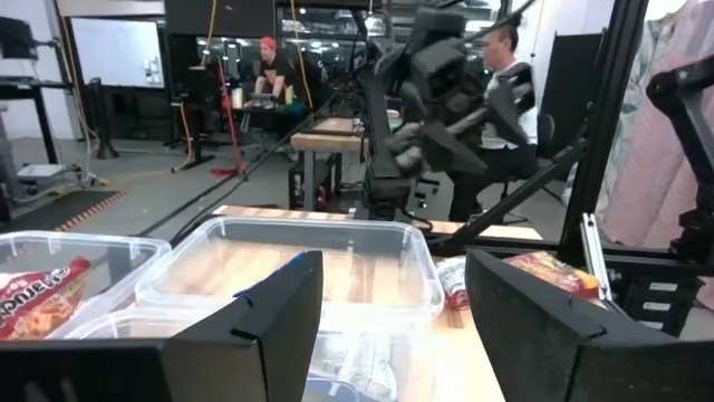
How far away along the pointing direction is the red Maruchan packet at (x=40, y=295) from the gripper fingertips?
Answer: About 0.13 meters.
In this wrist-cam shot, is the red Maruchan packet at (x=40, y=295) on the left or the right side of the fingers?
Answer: Left.
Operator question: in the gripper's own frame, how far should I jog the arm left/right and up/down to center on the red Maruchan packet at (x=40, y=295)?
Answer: Left 0.25 meters and down 0.10 meters.
